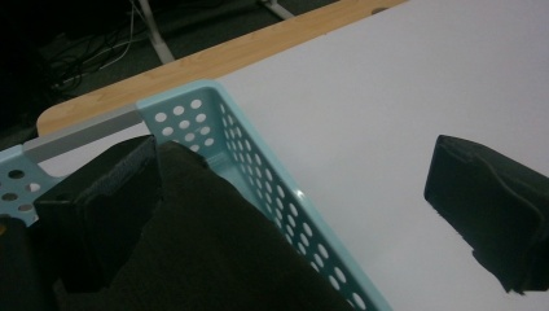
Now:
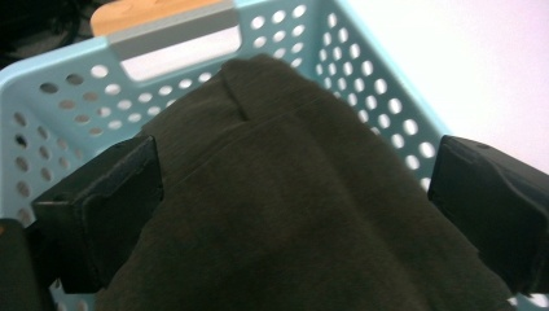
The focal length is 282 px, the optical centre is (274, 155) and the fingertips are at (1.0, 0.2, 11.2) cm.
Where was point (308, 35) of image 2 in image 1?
[211, 121]
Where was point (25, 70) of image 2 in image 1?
out of view
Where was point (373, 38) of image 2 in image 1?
[246, 121]
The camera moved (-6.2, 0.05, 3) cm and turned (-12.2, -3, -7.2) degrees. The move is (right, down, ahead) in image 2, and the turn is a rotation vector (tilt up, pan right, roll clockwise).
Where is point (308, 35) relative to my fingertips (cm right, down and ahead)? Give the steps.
Match in image 1: (211, 121)
Lens distortion: small
Corrected for the turn = (211, 121) rotated by (12.2, 3, 7.2) degrees = (232, 51)
Shift in x = 232 − 308 = -76 px
Pixels from centre = 232 − 274 = -42 px
Depth = (focal length × move right − pixels from centre × move ahead) ÷ shift = (282 × (-6.2) − (-42) × 3) ÷ (-76) = (-1748.4 − (-126)) ÷ (-76) = -1622.4 ÷ (-76) = 21.3 cm
Right of the camera = (x − centre x) × depth ÷ focal length = (308 − 274) × 21.3 ÷ 282 = 2.6 cm
Down from the camera = (y − centre y) × depth ÷ focal length = (35 − 155) × 21.3 ÷ 282 = -9.1 cm
From the fingertips = (right, down, depth) − fingertips = (2.6, -9.1, 21.3) − (1.0, 0.2, 11.2) = (1.6, -9.3, 10.1) cm
If I closed now, would that point be between the fingertips? no
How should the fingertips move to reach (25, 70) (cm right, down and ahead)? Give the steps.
Match in image 1: out of view, so can't triangulate
Depth by eye ≈ 15.7 cm
Right of the camera ≈ -14.0 cm
Down from the camera ≈ -4.8 cm
From the fingertips = (right, down, depth) − fingertips = (-14.0, -4.8, 15.7) − (1.0, 0.2, 11.2) = (-15.0, -5.0, 4.5) cm
If I closed now, would that point be between the fingertips? no
